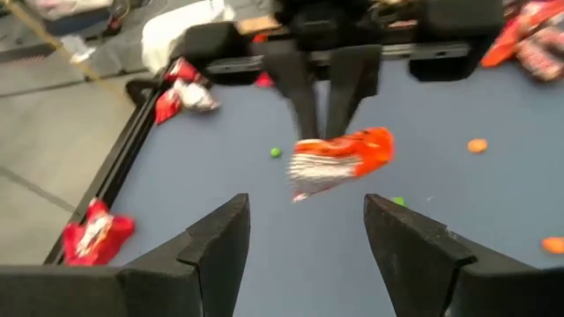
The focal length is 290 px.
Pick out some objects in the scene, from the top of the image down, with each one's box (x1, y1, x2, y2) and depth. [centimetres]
1. white plastic bag: [142, 0, 234, 74]; 144.4 cm
2. orange candy: [467, 138, 487, 154]; 30.9 cm
3. red and white wrapper: [63, 199, 135, 266]; 31.0 cm

